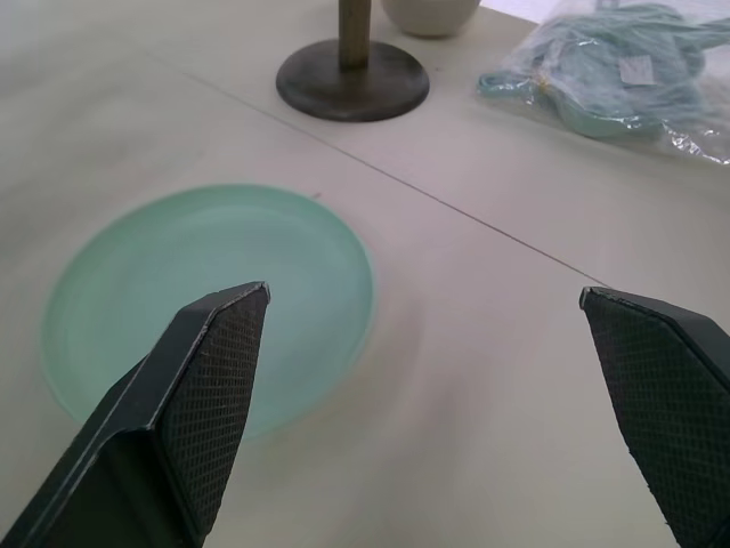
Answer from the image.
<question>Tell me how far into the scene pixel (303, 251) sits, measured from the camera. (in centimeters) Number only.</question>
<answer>31.7</answer>
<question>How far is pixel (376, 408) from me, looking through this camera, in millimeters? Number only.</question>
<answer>242</answer>
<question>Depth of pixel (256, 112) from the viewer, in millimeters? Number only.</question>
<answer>440</answer>
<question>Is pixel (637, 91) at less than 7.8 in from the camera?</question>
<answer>no</answer>
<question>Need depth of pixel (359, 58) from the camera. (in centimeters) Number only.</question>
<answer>45.7</answer>
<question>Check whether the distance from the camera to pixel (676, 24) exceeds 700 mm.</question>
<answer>no</answer>
